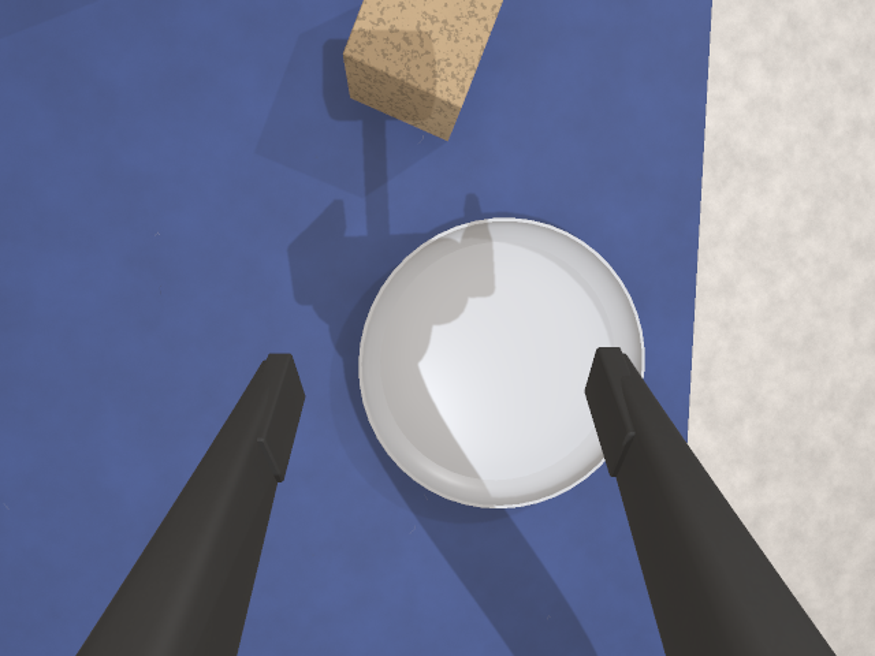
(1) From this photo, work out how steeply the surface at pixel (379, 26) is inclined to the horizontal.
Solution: about 0 deg
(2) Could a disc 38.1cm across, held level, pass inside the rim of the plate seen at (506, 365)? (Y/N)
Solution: N
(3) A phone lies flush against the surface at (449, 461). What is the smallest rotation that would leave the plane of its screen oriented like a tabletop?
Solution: about 1 deg
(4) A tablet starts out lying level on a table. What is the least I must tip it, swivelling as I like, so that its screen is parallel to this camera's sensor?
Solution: about 7 deg
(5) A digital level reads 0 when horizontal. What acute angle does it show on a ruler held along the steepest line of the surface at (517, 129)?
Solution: about 0 deg
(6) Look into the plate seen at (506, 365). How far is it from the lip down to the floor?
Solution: about 1.8cm
